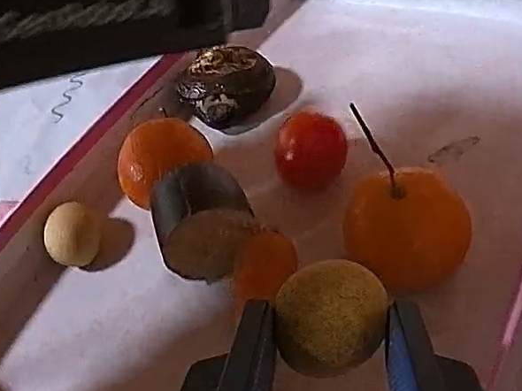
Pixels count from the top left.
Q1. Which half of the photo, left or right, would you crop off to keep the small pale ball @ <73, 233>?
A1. right

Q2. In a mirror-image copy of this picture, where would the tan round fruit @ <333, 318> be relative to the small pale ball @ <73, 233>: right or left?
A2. left

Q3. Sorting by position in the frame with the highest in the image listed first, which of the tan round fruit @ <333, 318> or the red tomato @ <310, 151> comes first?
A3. the red tomato

